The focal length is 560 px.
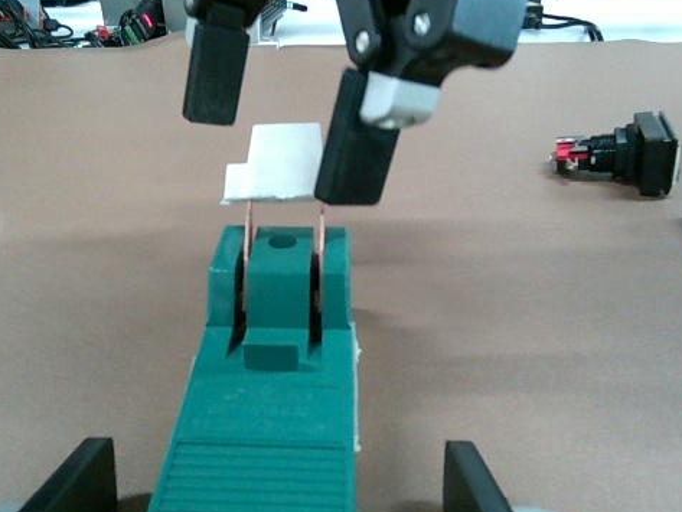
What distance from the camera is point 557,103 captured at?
468mm

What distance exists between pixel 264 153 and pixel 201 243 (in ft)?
0.297

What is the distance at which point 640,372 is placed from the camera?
0.196 metres

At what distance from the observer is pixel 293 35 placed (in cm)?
71.5

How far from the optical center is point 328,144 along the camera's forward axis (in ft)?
0.565

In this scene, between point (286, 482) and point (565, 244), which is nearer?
point (286, 482)

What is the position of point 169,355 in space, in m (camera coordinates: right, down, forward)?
(-0.062, 0.036, 0.197)

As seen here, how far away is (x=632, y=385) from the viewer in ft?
0.624

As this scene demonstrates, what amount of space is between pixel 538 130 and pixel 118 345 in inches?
12.94

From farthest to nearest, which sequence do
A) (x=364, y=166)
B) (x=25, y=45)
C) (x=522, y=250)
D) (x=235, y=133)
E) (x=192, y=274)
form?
(x=25, y=45) → (x=235, y=133) → (x=522, y=250) → (x=192, y=274) → (x=364, y=166)

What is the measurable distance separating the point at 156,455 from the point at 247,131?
0.923 ft

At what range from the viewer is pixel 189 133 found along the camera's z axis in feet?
1.299

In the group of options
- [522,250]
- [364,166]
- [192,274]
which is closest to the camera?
[364,166]

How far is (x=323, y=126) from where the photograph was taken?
16.14 inches

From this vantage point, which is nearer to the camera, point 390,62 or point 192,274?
point 390,62

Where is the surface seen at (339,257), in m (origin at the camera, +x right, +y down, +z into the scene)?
(-0.001, 0.000, 0.163)

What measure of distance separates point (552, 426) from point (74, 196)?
0.266m

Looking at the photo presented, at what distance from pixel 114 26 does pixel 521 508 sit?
819mm

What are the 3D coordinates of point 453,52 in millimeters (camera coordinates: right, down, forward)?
(28, -51, 142)

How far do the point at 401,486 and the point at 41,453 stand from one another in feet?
0.346

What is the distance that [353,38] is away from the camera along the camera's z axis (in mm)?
158

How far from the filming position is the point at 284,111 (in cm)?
44.0

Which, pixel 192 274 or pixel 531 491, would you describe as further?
pixel 192 274
